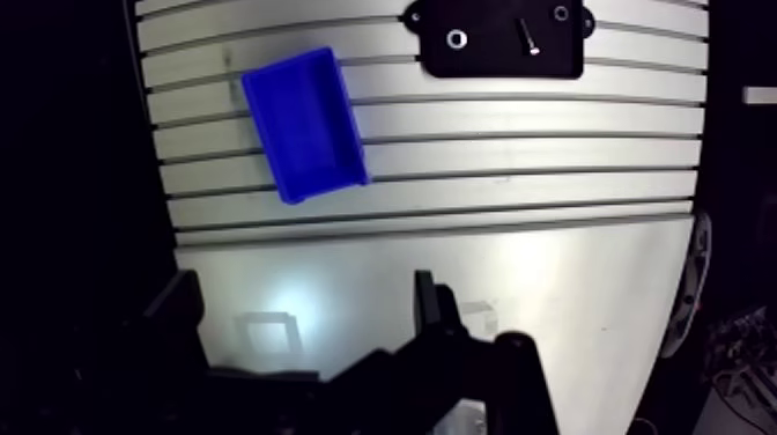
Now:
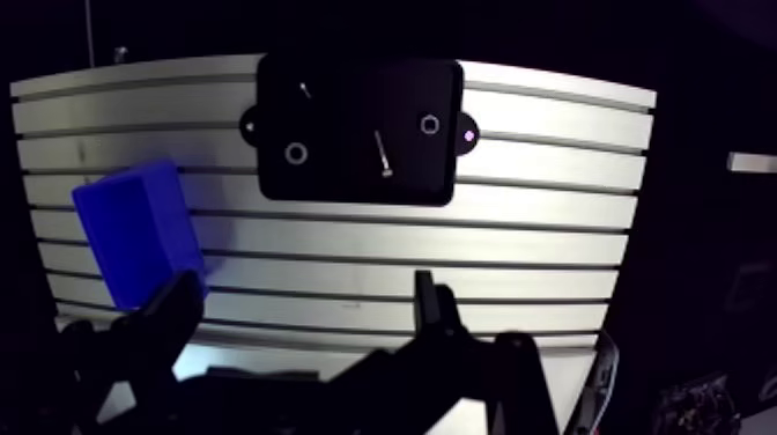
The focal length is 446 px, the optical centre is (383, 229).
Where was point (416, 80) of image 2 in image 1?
out of view
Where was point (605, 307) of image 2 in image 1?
[695, 173]
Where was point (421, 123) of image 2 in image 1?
[555, 11]
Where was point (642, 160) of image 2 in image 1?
[705, 46]
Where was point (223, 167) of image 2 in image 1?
[384, 56]
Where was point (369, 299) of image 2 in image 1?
[518, 172]
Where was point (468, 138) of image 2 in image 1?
[588, 25]
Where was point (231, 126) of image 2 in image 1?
[391, 19]
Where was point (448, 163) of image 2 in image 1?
[575, 45]
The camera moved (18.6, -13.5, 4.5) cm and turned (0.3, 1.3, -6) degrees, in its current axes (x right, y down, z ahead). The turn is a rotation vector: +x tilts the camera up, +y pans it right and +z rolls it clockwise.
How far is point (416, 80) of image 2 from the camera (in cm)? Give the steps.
Match in image 1: out of view, so can't triangulate
Estimated depth: about 41.5 cm
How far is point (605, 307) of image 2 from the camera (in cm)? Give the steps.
Match in image 1: (695, 173)
Lens distortion: too large to triangulate
Estimated depth: about 52.8 cm
